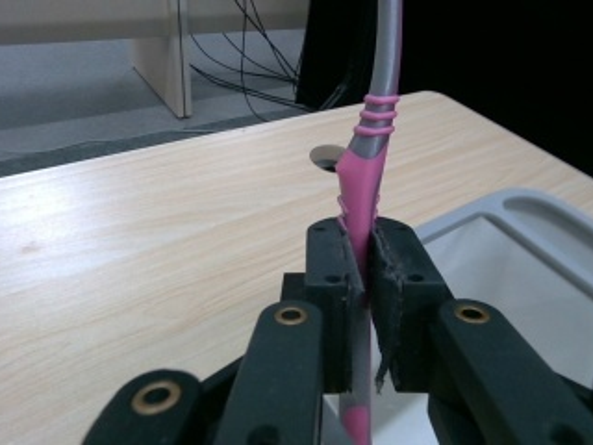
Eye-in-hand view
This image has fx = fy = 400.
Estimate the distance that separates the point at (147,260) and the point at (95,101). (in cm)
roughly 164 cm
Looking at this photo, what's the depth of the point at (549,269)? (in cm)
It's roughly 15 cm from the lens.
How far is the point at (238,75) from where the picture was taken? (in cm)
192 cm, roughly.
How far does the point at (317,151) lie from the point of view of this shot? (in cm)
Depth: 40 cm.
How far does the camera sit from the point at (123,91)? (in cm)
175 cm.
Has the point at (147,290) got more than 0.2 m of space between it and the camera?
yep
